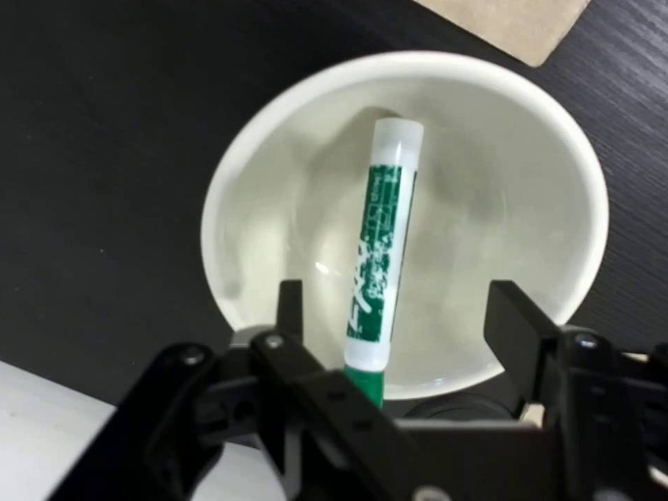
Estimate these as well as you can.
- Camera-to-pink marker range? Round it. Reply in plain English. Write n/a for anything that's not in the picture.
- n/a
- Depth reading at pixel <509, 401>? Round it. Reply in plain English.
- It's roughly 30 centimetres from the lens.
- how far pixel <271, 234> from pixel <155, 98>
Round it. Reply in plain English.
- Best guess: 7 centimetres.
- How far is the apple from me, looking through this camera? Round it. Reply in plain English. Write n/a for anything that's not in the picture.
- n/a
